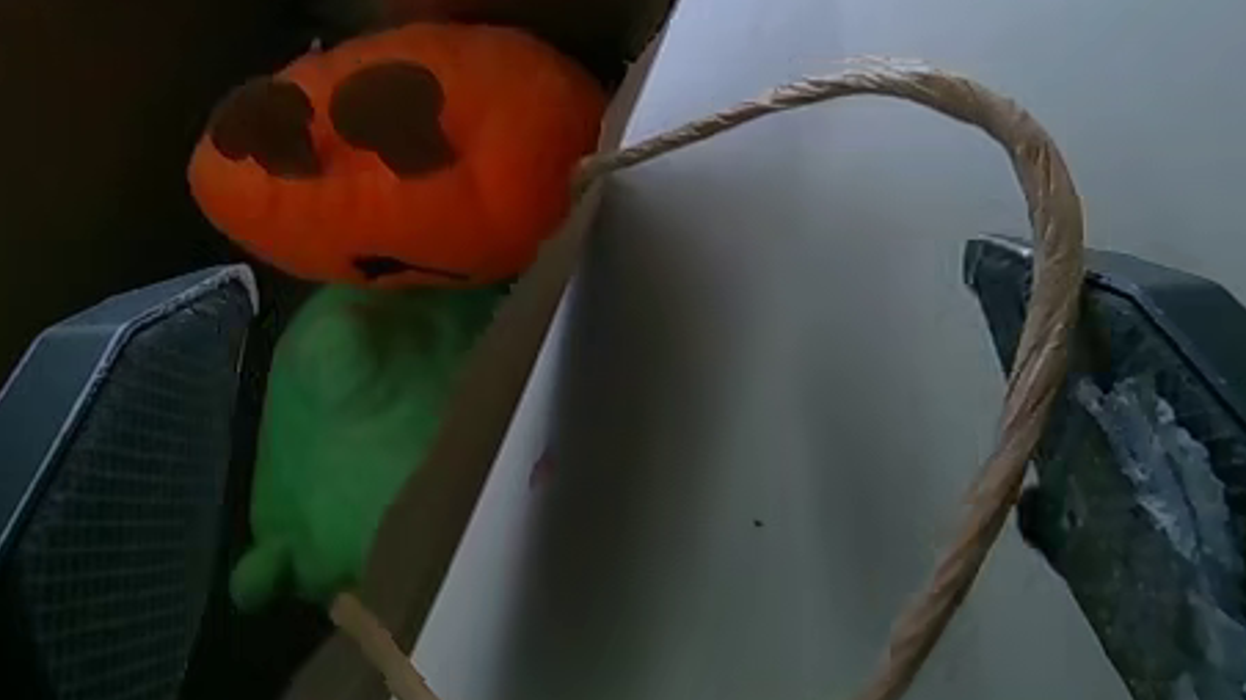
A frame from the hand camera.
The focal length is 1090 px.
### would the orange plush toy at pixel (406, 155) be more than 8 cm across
no

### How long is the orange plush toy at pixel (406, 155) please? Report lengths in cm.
about 7.7 cm

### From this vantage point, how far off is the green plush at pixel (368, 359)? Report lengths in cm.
about 22.4 cm

